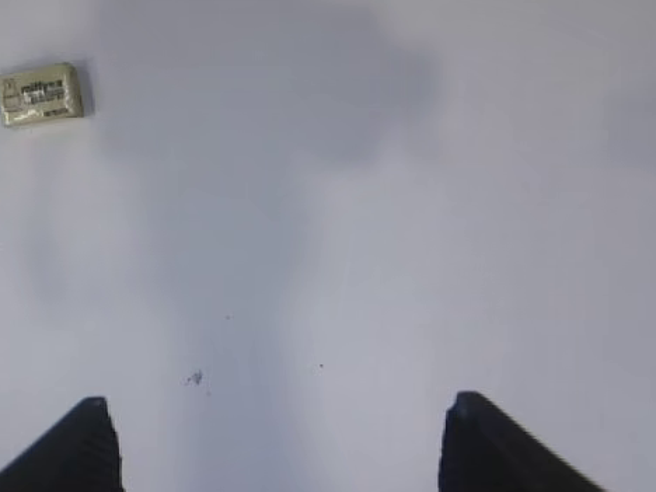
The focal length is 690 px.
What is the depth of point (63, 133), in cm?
30.1
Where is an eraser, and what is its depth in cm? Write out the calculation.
Location: (42, 94)
Edges: (34, 68), (44, 122)
Span in the image = √((44 − 34)² + (122 − 68)²) = 55 px
Real span ≈ 2.2 cm
Depth = focal length × real span ÷ span in the image = 690 × 2.2 ÷ 55 = 27.6 cm
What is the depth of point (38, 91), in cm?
28.7
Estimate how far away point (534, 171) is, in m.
0.286
